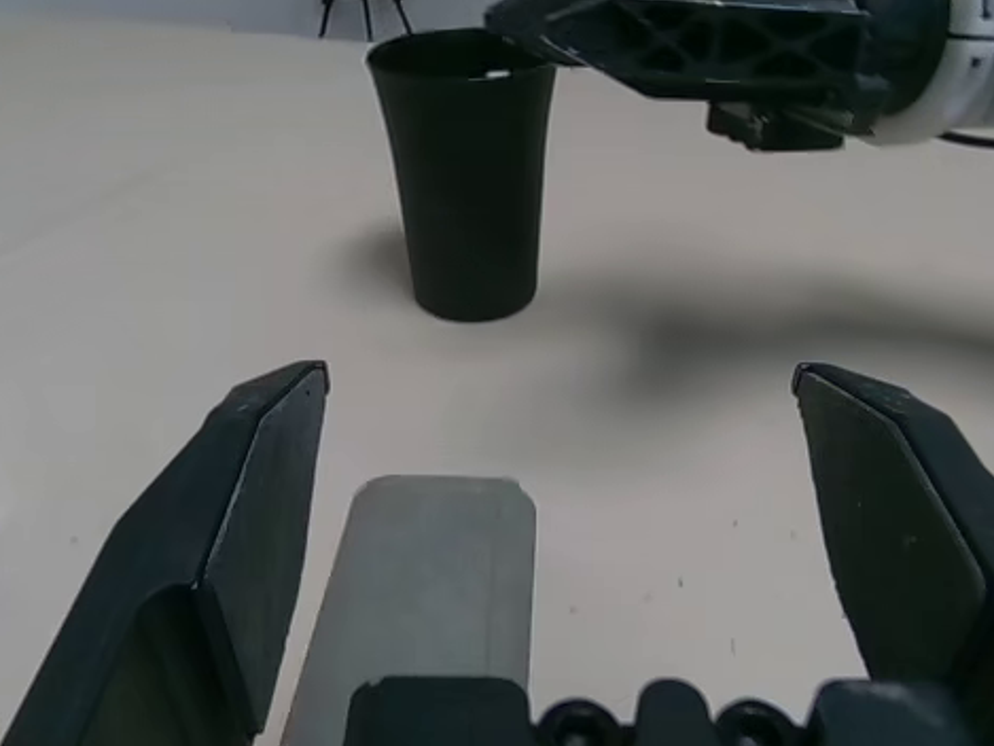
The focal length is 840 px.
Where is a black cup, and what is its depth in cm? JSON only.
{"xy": [467, 96], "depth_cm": 31.8}
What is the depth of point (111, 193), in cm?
52.6
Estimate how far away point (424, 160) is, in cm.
34.1
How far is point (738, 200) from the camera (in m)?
0.491
